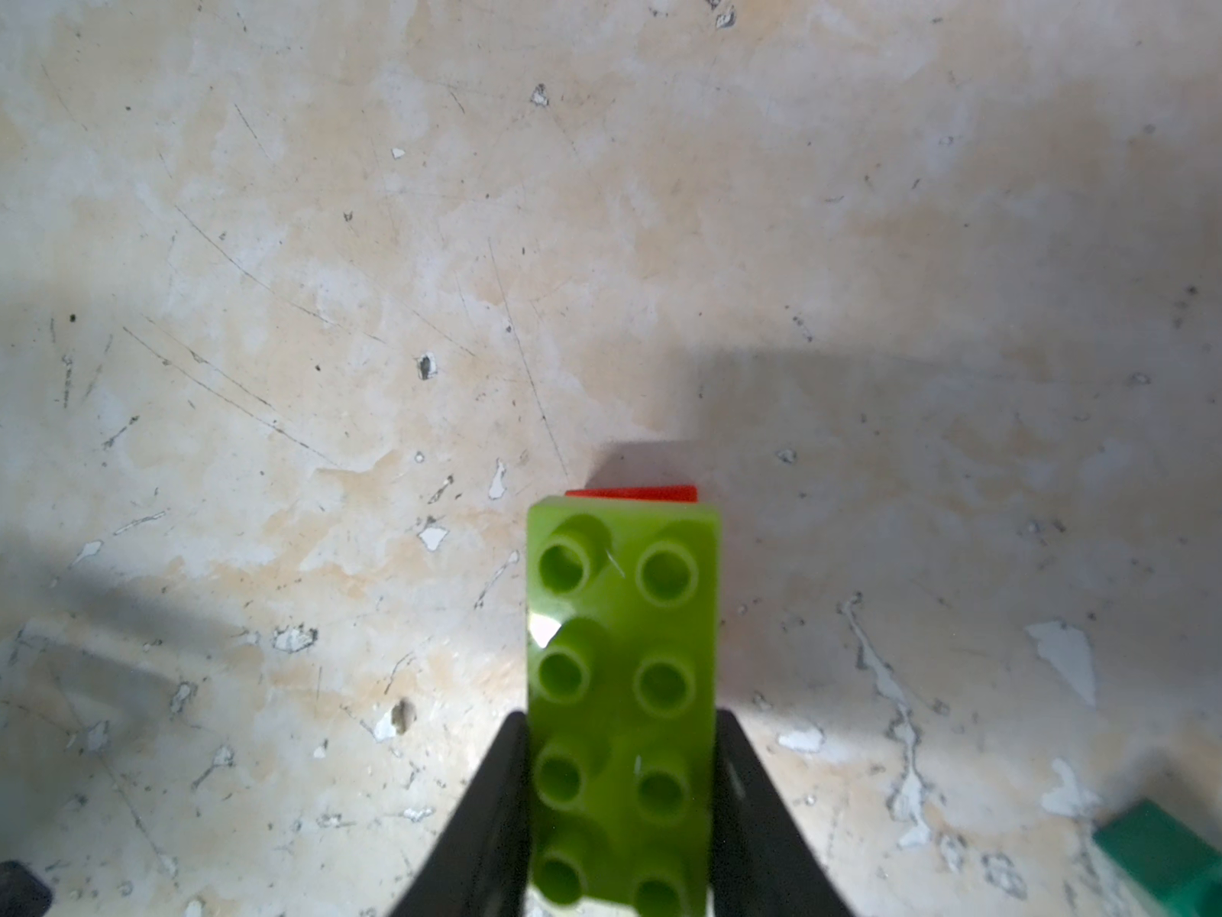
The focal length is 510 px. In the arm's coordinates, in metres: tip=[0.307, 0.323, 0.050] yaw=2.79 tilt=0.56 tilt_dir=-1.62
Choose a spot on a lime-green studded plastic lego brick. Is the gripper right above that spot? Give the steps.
Lime-green studded plastic lego brick: pixel (620, 558)
Spot straight below the gripper: (608, 739)
Gap right in the picture: about 0.005 m
Gap up in the picture: about 0.033 m
Picture right, in the arm's axes = (cos(yaw), sin(yaw)) = (cos(2.79), sin(2.79)) = (-0.939, 0.344)
Picture up, in the arm's axes = (-sin(yaw), cos(yaw)) = (-0.344, -0.939)
Move = gap right * picture right + gap up * picture up = 0.005 * (-0.939, 0.344) + 0.033 * (-0.344, -0.939) = (-0.016, -0.029) m
New position = tip + move = (0.307, 0.323) + (-0.016, -0.029) = (0.291, 0.294) m
Distance to move = sqrt((-0.016)^2 + (-0.029)^2) = 0.033 m
Lined up (within 0.02 m)? 0.033 >= 0.02, so no
